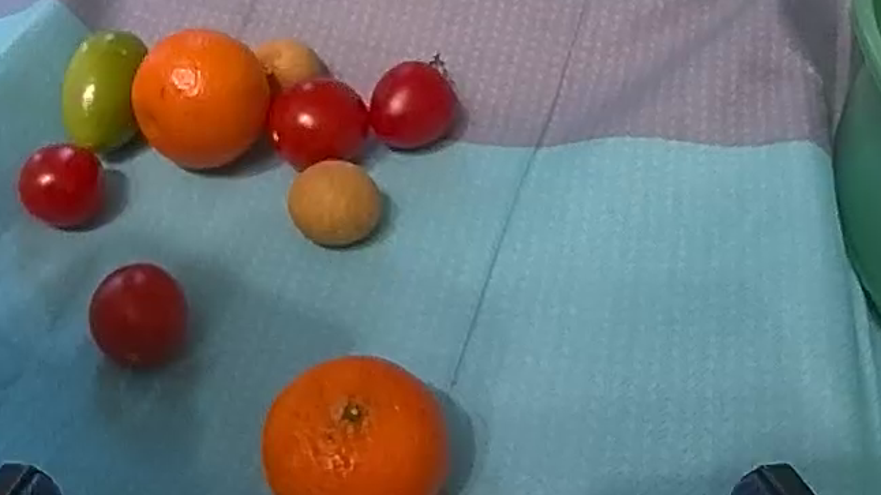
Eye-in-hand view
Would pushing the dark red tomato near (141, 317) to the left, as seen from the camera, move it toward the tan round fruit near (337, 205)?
no
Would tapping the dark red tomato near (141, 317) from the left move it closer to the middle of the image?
yes
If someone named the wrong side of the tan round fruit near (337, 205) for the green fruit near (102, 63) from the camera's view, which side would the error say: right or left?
right
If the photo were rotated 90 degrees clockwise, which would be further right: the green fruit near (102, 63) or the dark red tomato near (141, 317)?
the green fruit
